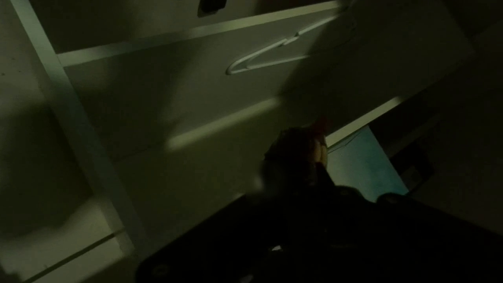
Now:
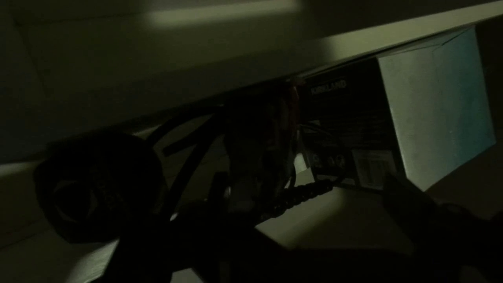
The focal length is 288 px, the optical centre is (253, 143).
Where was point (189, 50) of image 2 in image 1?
[204, 156]
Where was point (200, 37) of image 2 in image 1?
[210, 145]
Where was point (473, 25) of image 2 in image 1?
[367, 125]
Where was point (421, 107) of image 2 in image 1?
[342, 184]
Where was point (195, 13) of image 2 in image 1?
[204, 130]
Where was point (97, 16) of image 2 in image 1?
[139, 151]
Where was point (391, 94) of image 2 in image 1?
hidden
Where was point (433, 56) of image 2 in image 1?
[343, 153]
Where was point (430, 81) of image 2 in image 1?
[344, 168]
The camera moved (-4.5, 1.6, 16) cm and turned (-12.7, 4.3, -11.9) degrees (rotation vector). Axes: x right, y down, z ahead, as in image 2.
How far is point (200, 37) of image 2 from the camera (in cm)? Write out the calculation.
In image 1: (210, 145)
Lens distortion: small
Without the rotation = (210, 145) rotated by (12.7, -4.3, 11.9) degrees = (194, 68)
Shift in y = 68 - 37 = 31 px
Pixels from centre = 68 - 143 = -75 px
Depth = (focal length * move down - pixels from centre * move ahead) / shift = (288 * 1.6 - (-75) * 16) / 31 = (460.8 - (-1200)) / 31 = 1660.8 / 31 = 53.6 cm
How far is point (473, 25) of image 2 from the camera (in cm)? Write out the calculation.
In image 1: (367, 125)
Lens distortion: small
Without the rotation = (367, 125) rotated by (12.7, -4.3, 11.9) degrees = (354, 83)
Shift in x = 354 - 473 = -119 px
Pixels from centre = 354 - 253 = 101 px
Depth = (focal length * move right - pixels from centre * move ahead) / shift = (288 * (-4.5) - 101 * 16) / (-119) = (-1296 - 1616) / (-119) = -2912 / (-119) = 24.5 cm
